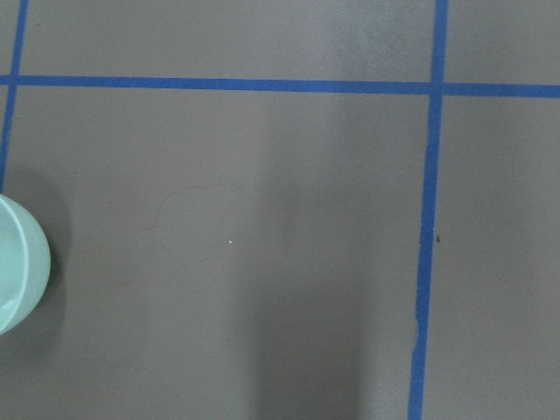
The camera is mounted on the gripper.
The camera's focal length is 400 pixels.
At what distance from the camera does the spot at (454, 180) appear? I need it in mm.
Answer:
321 mm.
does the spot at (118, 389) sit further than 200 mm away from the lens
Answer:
Yes.
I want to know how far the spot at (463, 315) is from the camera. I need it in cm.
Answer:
31.2 cm.
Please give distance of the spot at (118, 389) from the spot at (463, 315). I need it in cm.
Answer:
30.2 cm.
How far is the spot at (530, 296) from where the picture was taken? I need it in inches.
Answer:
12.0 in.
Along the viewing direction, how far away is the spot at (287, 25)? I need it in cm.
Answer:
35.5 cm.
